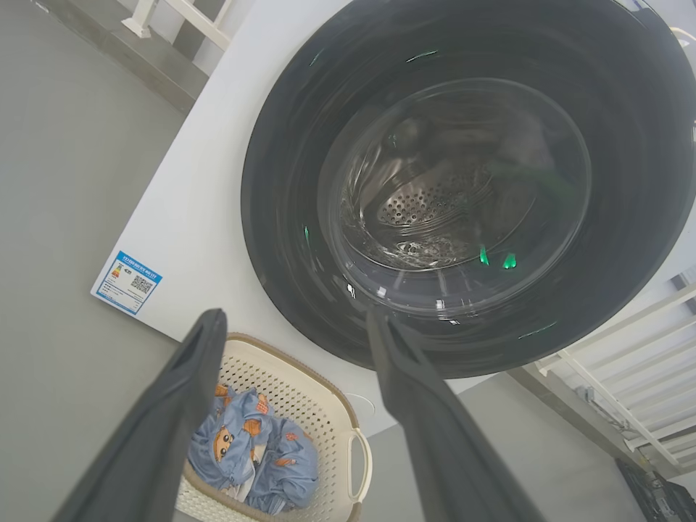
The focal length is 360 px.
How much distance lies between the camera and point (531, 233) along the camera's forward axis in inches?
18.45

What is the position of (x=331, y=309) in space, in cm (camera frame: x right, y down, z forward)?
(-2.1, 6.4, 47.4)

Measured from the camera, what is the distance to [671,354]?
1655 millimetres

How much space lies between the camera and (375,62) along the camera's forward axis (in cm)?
31.8

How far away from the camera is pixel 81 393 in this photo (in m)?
0.421

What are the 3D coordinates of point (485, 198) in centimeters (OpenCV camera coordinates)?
(16.9, -7.7, 46.3)

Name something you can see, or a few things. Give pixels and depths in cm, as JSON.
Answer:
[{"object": "white railing", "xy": [663, 320], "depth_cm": 154.8}]

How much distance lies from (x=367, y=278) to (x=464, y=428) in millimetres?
439

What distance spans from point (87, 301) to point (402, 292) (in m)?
0.468

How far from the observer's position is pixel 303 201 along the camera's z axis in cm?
40.3

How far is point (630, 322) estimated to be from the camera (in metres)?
1.537

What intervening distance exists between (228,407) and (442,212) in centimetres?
38.0

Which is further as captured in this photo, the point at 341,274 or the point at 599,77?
the point at 341,274

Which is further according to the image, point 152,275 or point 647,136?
point 152,275

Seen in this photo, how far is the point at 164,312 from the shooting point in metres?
0.507

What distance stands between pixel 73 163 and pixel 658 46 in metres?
0.851

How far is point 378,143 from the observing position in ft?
1.313
